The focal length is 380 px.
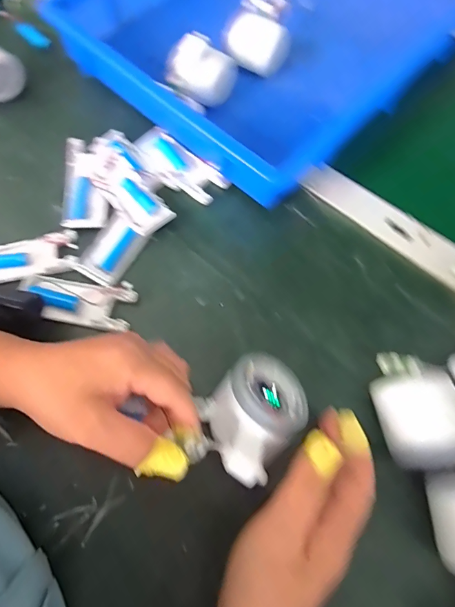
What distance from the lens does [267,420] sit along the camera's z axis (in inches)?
11.21

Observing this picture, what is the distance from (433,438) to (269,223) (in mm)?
227

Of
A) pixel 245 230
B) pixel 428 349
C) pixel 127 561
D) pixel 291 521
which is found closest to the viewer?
pixel 291 521

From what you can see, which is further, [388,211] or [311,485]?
[388,211]

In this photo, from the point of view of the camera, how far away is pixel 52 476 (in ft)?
1.050

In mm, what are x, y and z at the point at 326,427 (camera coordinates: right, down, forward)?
(71, 87, 312)

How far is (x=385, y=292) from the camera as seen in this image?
0.388 m

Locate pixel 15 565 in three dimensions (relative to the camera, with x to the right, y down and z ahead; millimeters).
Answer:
(-136, 163, 260)

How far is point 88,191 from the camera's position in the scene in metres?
0.378

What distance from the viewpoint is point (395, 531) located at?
33.2cm

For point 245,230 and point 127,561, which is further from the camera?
point 245,230

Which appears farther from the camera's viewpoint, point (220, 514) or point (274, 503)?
point (220, 514)

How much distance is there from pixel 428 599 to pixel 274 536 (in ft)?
0.461

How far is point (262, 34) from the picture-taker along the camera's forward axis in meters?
0.401

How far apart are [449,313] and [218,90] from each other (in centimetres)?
32.5

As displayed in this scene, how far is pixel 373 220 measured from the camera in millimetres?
409

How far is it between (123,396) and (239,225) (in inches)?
9.02

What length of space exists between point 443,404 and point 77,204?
1.189 feet

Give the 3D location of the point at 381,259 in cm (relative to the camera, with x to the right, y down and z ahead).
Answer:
(15.2, -4.9, 39.9)

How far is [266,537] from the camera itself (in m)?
0.255

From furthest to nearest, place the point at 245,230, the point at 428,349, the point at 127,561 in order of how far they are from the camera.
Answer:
the point at 245,230 → the point at 428,349 → the point at 127,561

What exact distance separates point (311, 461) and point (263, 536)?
0.169 ft

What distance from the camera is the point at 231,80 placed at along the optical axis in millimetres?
418
